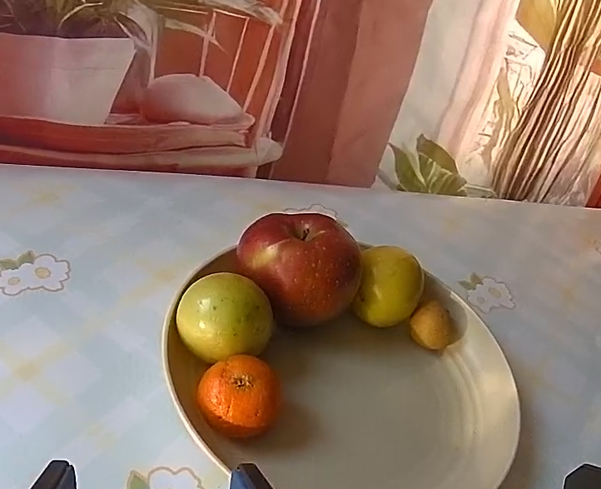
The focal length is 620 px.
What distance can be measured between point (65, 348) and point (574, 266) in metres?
0.417

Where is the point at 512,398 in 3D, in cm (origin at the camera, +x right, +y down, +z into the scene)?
(12.1, 8.0, 32.6)

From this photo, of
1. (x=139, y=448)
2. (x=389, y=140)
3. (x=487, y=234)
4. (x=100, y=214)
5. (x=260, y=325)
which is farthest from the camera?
(x=389, y=140)

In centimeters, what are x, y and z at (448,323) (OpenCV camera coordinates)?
(8.9, 4.4, 36.2)

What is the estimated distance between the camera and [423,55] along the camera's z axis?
57.2 centimetres

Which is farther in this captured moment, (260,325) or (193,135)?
(193,135)

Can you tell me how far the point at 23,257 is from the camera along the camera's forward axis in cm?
35.0

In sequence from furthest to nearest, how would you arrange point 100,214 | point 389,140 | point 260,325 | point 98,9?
point 389,140
point 98,9
point 100,214
point 260,325

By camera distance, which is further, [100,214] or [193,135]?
[193,135]

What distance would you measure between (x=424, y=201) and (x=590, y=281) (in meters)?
0.160

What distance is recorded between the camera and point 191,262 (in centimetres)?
38.2

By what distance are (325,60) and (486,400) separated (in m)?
0.337

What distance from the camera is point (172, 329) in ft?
0.989

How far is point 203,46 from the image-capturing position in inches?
19.97

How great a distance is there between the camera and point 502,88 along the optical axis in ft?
2.005

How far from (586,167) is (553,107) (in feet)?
0.317

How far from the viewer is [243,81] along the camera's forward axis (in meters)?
0.538

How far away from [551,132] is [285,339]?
0.468 meters

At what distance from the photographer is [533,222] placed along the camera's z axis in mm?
549

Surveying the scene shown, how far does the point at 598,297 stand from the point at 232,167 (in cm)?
35.2

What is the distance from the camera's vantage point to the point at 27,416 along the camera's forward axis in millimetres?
268

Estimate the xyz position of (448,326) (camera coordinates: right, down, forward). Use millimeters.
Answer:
(89, 46, 362)

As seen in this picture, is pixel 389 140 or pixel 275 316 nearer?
pixel 275 316
